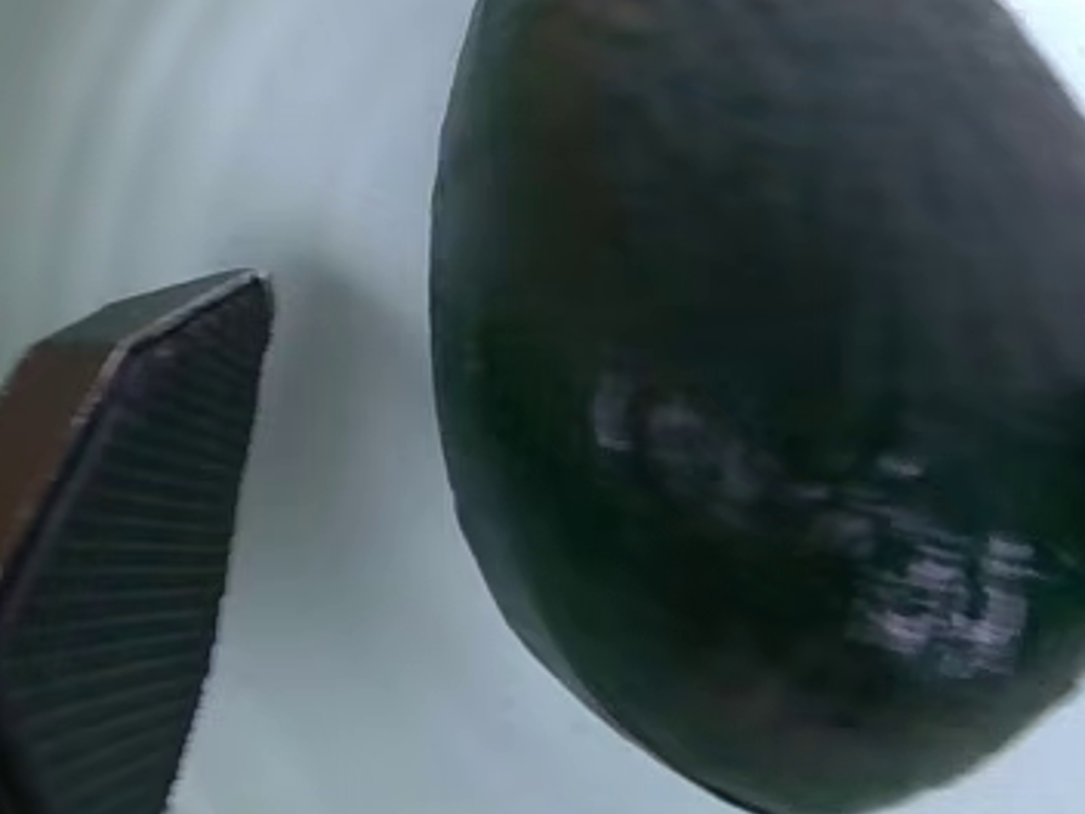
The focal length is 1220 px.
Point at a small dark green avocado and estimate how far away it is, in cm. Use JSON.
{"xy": [796, 343], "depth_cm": 7.3}
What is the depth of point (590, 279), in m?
0.078
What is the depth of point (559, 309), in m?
0.079
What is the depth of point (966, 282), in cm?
7.7
